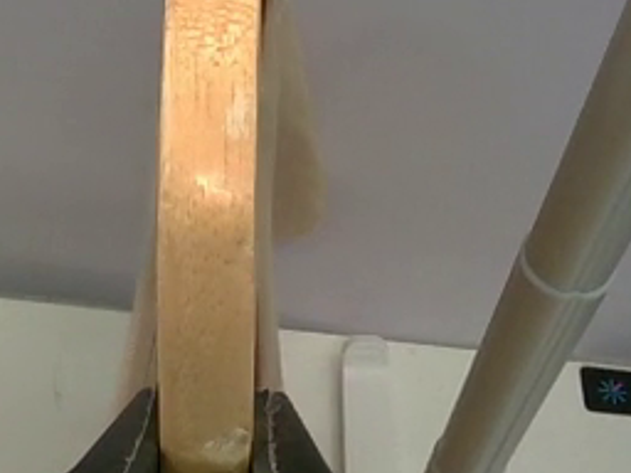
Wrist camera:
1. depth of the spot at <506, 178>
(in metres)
Somewhere near 0.534 m.
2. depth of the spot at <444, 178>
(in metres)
Somewhere near 0.536 m.
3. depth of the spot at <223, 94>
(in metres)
Somewhere near 0.103 m.
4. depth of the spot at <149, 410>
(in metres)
Somewhere near 0.133 m.
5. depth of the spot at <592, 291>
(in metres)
Somewhere near 0.218 m.
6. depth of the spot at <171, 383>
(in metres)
Somewhere near 0.111 m.
